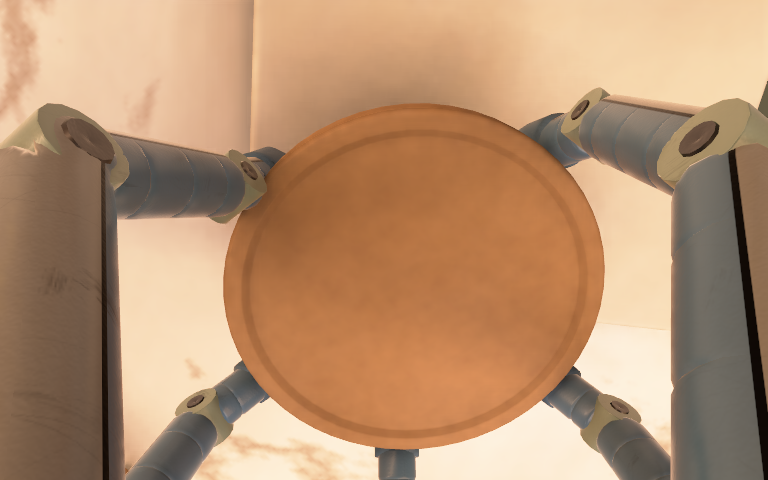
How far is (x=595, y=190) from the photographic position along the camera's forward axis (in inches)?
7.42

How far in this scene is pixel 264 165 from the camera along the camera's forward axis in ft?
0.427

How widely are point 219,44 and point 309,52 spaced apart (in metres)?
0.046

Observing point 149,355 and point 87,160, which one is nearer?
point 87,160

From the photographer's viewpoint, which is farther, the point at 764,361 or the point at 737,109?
the point at 737,109

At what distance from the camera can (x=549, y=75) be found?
176mm

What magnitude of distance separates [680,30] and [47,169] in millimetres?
188

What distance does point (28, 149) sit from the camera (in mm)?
64

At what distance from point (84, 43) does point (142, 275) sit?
0.099 metres

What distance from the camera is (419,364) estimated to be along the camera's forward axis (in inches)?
5.82

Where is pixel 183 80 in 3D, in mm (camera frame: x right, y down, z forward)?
(-80, -64, 202)

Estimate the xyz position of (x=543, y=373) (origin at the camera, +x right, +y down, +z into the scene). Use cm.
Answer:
(4.7, 4.0, 15.0)

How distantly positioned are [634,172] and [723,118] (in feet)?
0.069

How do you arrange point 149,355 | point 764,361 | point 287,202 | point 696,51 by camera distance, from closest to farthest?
point 764,361
point 287,202
point 696,51
point 149,355

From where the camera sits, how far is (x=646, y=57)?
17.3cm

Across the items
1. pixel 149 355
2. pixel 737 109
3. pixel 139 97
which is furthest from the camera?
pixel 149 355

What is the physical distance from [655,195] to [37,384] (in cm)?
19.8

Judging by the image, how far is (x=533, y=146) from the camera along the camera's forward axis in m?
0.124

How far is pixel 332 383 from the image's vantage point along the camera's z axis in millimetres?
149

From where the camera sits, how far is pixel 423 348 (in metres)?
0.146

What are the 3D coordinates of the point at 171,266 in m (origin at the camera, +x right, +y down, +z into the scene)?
(-0.096, 0.012, 0.228)

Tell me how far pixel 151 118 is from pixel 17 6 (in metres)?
0.062
